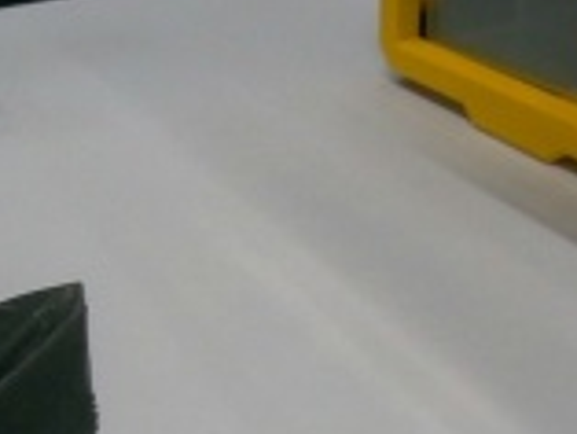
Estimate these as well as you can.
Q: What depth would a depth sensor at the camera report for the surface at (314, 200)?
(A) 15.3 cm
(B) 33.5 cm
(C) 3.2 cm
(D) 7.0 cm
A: B
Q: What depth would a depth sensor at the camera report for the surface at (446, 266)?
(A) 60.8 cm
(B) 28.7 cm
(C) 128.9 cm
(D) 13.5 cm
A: B
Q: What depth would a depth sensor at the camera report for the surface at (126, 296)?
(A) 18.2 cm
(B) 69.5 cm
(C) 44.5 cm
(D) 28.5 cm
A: D
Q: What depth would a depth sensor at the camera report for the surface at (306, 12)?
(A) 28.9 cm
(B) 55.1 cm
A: B
